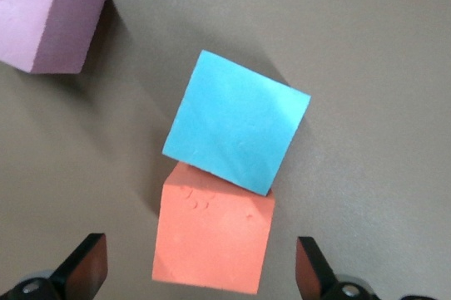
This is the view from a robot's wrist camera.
If this photo were flipped left to right, which half would the pink block near (26, 9) appear in, left or right?
Answer: Right
After turning the image a quarter turn counterclockwise, would the pink block near (26, 9) sit below or above the orange block near (215, 223)?
Answer: Below
Were the photo printed and hung upside down on a wall, which of the pink block near (26, 9) or the orange block near (215, 223) would be seen nearer the floor?
Answer: The pink block
If the screen darkens row by row starting at the top, which of the orange block near (215, 223) or the pink block near (26, 9) goes dark first?
Answer: The pink block
